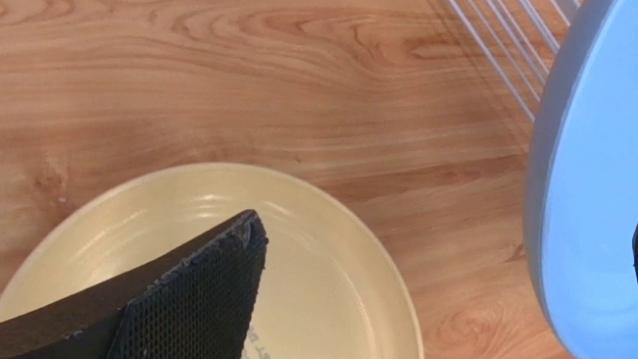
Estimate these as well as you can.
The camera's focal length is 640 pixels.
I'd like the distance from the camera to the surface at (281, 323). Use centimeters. Somewhere near 34.8cm.
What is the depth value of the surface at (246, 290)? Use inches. The camera is 5.7in from the surface at (246, 290).
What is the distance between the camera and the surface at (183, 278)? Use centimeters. Looks like 11.3cm.
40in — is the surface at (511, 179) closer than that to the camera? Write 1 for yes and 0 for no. 1
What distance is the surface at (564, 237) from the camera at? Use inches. Maybe 7.8in.
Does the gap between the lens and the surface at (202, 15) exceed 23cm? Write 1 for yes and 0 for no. 1
